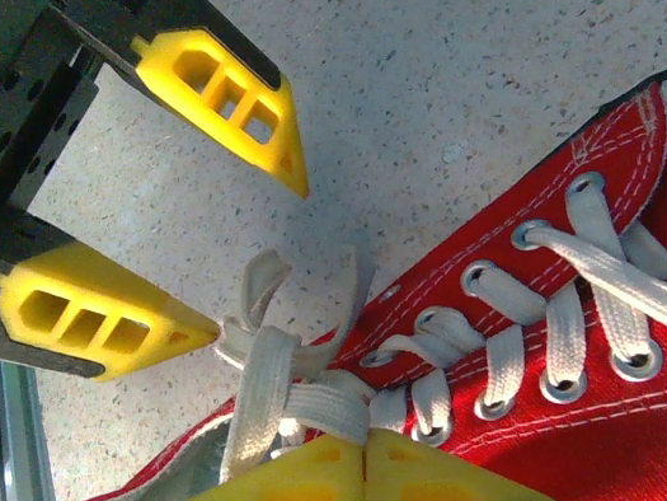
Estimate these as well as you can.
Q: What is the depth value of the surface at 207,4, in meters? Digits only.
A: 0.135
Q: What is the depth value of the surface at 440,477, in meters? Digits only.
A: 0.069
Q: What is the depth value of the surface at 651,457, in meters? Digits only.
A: 0.096
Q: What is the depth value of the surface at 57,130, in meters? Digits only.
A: 0.163
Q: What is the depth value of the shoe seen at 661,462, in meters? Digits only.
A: 0.095
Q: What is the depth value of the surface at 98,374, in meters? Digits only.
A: 0.145
